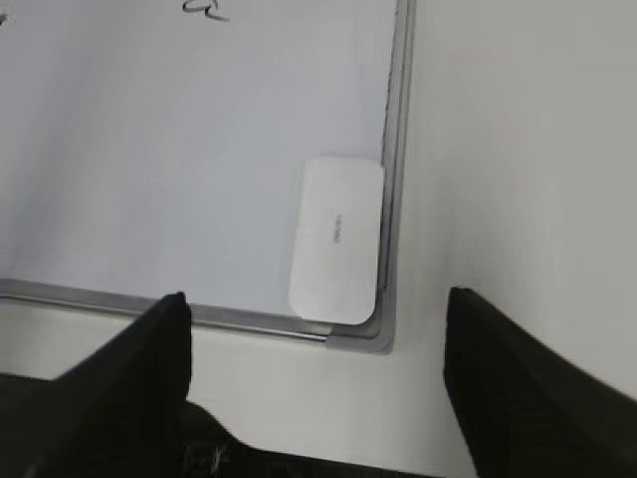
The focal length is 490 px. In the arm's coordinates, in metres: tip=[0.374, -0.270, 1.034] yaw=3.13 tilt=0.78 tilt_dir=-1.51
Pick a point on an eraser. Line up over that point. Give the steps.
Eraser: pixel (336, 239)
Going straight down, the gripper lands at: (335, 375)
Offset right in the picture ≈ 0.005 m
Offset up in the picture ≈ 0.097 m
Picture right, in the arm's axes = (cos(yaw), sin(yaw)) = (cos(3.13), sin(3.13)) = (-1.000, 0.012)
Picture up, in the arm's axes = (-sin(yaw), cos(yaw)) = (-0.012, -1.000)
Move = offset right × picture right + offset up × picture up = 0.005 × (-1.000, 0.012) + 0.097 × (-0.012, -1.000) = (-0.006, -0.097) m
Goal = tip + move = (0.374, -0.270) + (-0.006, -0.097) = (0.368, -0.367) m
Distance to move = √((-0.006)² + (-0.097)²) = 0.097 m
Lined up already (within 0.02 m)? 0.097 ≥ 0.02, so no
